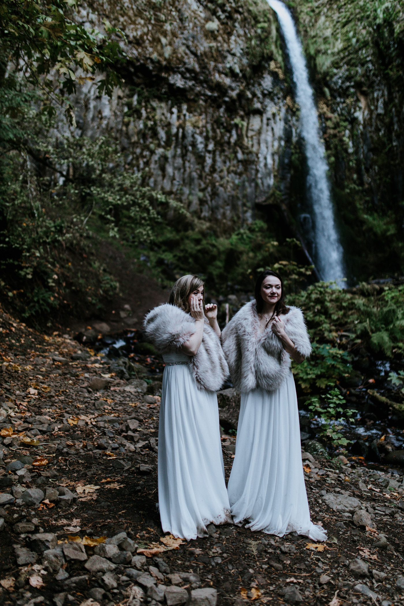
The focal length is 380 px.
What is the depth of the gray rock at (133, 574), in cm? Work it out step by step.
Edges: (124, 570), (139, 576)
True size ≈ 10.4 cm
Apparent size = √((139 - 124)² + (576 - 570)²) = 16 px
Distance from the camera = focal length · true size / apparent size = 380 · 10.4 / 16 = 247.0 cm
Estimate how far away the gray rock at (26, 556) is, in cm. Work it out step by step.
Edges: (15, 556), (37, 556)
True size ≈ 14.0 cm
Apparent size = 37 - 15 = 22 px
Distance from the camera = focal length · true size / apparent size = 380 · 14.0 / 22 = 241.8 cm
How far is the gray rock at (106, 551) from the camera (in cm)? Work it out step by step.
Edges: (94, 549), (118, 552)
True size ≈ 16.6 cm
Apparent size = √((118 - 94)² + (552 - 549)²) = 24 px
Distance from the camera = focal length · true size / apparent size = 380 · 16.6 / 24 = 262.8 cm
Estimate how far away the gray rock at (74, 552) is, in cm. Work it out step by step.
Edges: (63, 551), (85, 551)
True size ≈ 14.5 cm
Apparent size = 85 - 63 = 22 px
Distance from the camera = focal length · true size / apparent size = 380 · 14.5 / 22 = 250.5 cm
